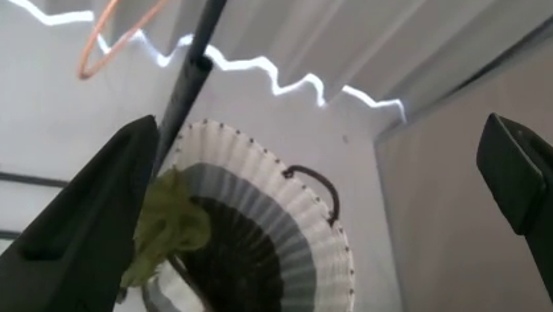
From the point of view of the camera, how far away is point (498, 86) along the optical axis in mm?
1220

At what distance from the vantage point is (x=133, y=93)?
1312 millimetres

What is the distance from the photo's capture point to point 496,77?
1.229m

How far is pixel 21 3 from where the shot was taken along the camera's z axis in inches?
49.50

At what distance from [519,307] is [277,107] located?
941mm

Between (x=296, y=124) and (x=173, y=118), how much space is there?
90.8 centimetres

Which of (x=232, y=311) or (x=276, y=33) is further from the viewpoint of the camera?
(x=276, y=33)

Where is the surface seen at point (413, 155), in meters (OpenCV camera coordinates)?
(0.476, -0.004, 1.464)

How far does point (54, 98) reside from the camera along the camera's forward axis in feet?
3.954

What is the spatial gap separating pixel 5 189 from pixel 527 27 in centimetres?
154.0

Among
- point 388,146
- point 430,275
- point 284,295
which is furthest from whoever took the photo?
point 388,146

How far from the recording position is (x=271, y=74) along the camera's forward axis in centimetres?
153.2

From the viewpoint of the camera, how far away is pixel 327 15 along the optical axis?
121.9 cm

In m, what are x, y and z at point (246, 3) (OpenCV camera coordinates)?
(-0.088, -0.450, 1.240)

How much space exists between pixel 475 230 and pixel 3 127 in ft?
4.342

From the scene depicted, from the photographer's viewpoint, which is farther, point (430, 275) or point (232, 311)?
point (430, 275)

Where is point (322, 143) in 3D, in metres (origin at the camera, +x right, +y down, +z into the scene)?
(0.168, -0.047, 1.538)

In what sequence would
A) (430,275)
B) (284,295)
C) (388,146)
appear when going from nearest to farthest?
(284,295) < (430,275) < (388,146)

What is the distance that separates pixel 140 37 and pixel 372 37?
2.449ft

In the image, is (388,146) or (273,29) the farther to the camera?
(388,146)

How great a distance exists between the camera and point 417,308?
1354 mm

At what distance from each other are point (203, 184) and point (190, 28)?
1.819ft

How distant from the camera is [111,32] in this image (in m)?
1.295
